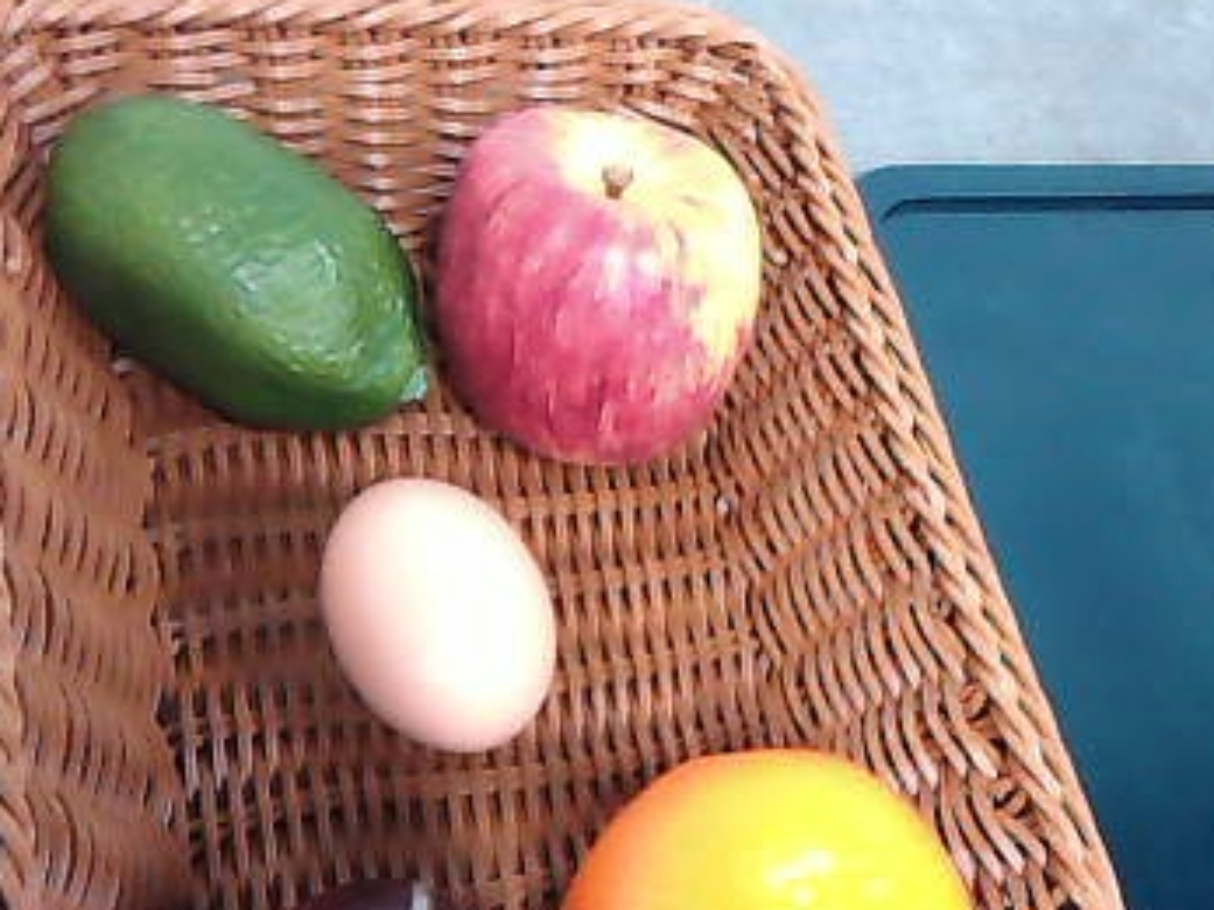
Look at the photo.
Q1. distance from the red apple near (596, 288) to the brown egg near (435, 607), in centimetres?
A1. 7.3 cm

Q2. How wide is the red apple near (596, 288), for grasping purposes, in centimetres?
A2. 6.8 cm

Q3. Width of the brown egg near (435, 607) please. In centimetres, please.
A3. 4.4 cm

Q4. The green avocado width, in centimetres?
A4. 5.4 cm

